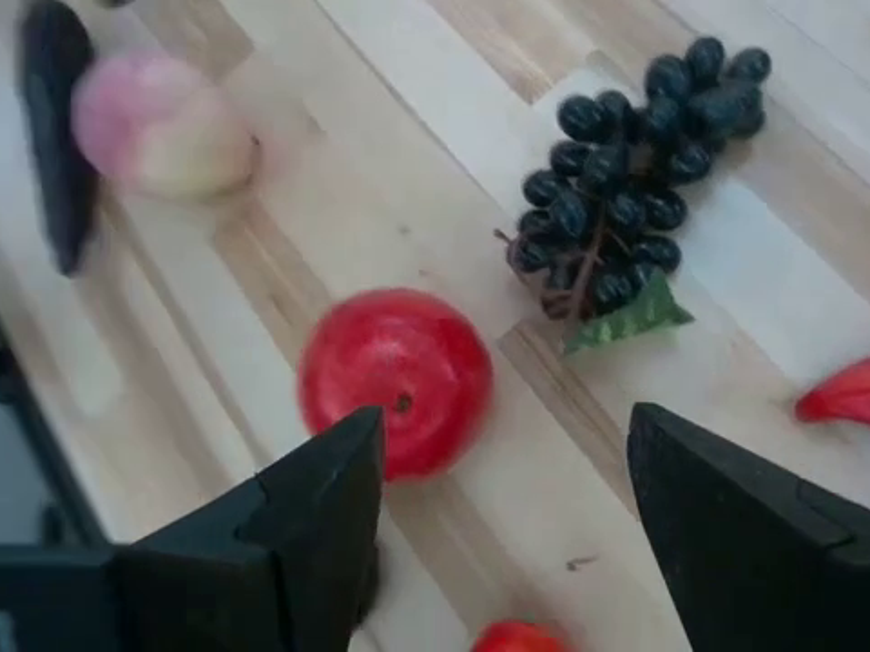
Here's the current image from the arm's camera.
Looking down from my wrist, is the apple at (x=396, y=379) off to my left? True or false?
True
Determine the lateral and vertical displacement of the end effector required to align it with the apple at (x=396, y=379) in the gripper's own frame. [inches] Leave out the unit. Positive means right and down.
(-1.3, 1.5)
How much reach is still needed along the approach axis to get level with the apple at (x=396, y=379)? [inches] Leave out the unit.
4.0
